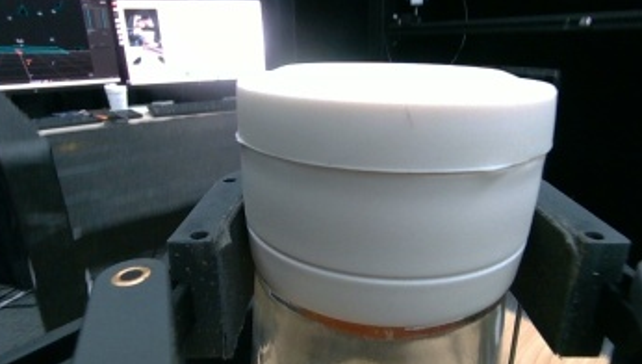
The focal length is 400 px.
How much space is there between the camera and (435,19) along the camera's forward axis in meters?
1.36

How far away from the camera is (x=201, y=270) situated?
0.244 ft

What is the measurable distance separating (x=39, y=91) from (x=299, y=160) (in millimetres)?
1853

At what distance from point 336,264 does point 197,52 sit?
6.593ft

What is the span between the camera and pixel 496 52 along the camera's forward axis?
1.19m

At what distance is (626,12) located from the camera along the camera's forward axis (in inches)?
33.83

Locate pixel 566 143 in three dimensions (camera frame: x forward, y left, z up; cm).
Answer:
(109.1, -68.5, 10.6)

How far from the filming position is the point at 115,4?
1.65 metres

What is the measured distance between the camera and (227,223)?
8.1cm

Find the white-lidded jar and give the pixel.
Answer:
(396,194)

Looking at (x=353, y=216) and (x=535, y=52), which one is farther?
(x=535, y=52)

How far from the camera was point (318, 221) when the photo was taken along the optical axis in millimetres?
66

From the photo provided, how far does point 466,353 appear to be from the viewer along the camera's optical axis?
0.07 metres

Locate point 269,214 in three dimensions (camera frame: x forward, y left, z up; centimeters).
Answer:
(7.2, 0.9, -0.6)

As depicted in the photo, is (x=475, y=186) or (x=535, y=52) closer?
(x=475, y=186)

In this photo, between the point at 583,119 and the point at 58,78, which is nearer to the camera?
the point at 583,119

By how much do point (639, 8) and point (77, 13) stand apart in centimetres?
183.7
